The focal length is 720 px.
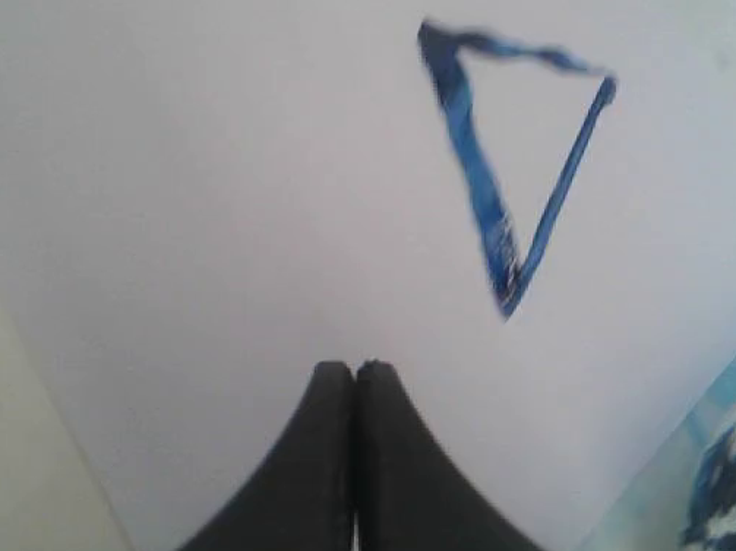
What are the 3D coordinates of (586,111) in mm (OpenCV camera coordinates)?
(82, -62, 272)

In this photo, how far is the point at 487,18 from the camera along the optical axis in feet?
0.861

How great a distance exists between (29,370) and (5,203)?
0.038 metres

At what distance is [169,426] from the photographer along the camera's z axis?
164 mm

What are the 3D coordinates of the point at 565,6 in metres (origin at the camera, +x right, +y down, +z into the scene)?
(0.080, -0.109, 0.288)

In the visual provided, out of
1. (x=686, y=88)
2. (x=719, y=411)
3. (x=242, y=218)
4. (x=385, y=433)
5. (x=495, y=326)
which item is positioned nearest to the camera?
(x=385, y=433)

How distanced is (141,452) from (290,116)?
0.100 m

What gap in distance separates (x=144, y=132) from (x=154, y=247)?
0.031m

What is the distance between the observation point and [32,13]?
17.5cm

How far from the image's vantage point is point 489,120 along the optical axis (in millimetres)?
246

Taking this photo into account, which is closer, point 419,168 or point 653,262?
point 419,168

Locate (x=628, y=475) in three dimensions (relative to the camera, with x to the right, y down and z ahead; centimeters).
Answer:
(7.8, 6.0, 22.7)

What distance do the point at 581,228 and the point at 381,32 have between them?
96mm

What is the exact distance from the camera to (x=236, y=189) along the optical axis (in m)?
0.189

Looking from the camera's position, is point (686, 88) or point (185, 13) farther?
point (686, 88)

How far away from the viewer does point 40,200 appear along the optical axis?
163 millimetres

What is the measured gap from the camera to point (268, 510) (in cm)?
7.6

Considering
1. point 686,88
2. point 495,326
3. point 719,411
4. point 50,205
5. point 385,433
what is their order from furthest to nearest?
point 686,88 > point 719,411 > point 495,326 > point 50,205 > point 385,433

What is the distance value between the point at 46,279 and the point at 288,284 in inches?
2.32

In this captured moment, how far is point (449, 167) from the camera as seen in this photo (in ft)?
0.755

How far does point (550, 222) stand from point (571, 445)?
0.072m

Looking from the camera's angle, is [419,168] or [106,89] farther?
[419,168]

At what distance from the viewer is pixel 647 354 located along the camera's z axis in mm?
247
